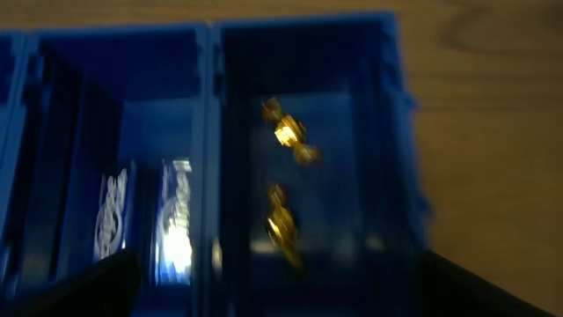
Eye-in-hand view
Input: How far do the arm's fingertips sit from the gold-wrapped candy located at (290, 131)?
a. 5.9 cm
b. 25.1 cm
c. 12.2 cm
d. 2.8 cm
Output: c
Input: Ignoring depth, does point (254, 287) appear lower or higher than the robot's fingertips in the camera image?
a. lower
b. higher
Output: a
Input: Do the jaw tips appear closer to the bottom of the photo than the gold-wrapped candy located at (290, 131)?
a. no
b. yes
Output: b
